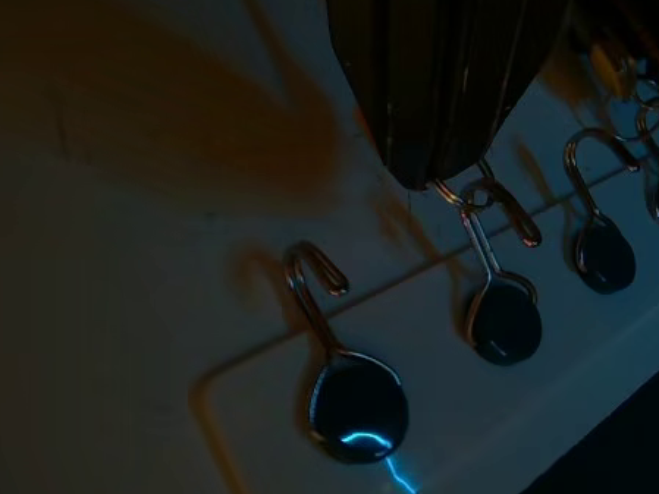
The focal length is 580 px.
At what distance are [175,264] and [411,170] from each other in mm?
50

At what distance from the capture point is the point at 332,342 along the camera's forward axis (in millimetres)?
118

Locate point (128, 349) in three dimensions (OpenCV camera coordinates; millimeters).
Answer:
(-36, 18, 107)

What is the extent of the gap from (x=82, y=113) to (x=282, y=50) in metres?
0.047

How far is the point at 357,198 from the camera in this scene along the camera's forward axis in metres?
0.134

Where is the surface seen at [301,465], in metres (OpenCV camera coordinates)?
(-0.005, 0.041, 0.110)

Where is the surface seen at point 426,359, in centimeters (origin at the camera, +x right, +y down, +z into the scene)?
(2.1, 2.5, 12.6)

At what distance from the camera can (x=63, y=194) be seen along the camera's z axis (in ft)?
0.363

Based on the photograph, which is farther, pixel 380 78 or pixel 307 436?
pixel 307 436

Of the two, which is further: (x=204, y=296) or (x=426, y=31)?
(x=204, y=296)

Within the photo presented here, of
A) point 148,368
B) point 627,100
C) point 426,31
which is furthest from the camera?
point 627,100

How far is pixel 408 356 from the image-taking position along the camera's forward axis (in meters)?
0.124

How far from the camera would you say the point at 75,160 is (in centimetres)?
11.3

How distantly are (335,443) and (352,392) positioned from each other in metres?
0.010

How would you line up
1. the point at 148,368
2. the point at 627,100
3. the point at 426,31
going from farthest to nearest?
the point at 627,100 > the point at 148,368 > the point at 426,31

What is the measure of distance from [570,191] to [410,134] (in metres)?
0.092

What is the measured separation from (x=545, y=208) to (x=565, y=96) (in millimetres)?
43

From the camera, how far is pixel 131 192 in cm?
11.5

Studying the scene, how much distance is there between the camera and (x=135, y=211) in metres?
0.114

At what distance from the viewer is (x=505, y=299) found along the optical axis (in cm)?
13.4

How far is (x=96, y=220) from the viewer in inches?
4.38

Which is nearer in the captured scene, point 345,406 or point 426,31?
point 426,31
